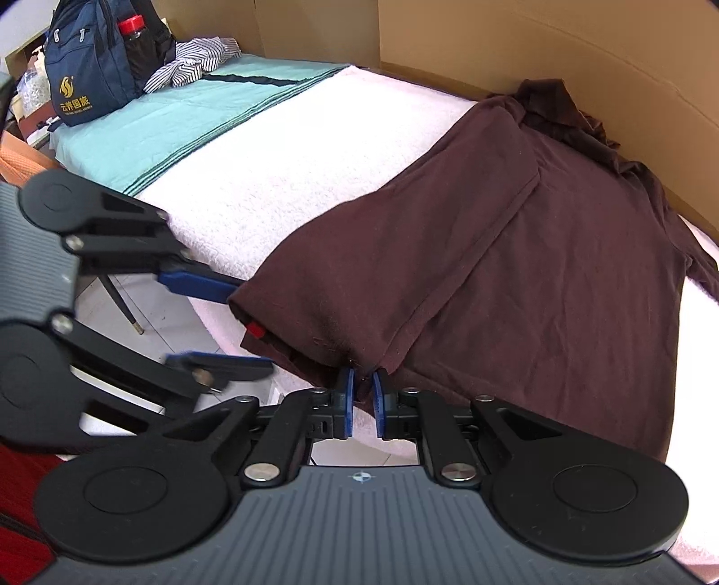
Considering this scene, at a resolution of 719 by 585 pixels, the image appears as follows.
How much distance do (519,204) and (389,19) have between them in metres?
0.359

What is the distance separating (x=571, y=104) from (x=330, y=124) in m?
0.315

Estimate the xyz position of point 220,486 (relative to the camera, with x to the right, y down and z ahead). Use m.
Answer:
(-0.026, 0.035, 0.049)

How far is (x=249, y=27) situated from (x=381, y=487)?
828mm

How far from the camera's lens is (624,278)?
0.237 m

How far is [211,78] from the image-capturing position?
1.694 feet

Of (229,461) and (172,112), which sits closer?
(229,461)

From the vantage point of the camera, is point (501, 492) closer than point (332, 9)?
Yes

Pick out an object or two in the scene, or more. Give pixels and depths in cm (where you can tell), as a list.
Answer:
- navy backpack [95, 63]
- teal cloth [157, 122]: 40.7 cm
- striped garment [193, 63]: 49.7 cm
- small red tag [256, 330]

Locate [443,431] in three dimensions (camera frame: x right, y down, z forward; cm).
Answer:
(1.8, 3.2, 7.2)

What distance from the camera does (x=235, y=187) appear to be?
0.317 meters

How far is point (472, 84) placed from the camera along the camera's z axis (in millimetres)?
397

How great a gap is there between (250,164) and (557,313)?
33.8 centimetres

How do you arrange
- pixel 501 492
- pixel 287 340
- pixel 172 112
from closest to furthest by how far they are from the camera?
pixel 501 492
pixel 287 340
pixel 172 112

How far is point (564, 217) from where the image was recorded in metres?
0.278

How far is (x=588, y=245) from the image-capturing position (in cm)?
25.7

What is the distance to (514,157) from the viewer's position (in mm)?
323

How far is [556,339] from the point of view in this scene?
20.9 centimetres
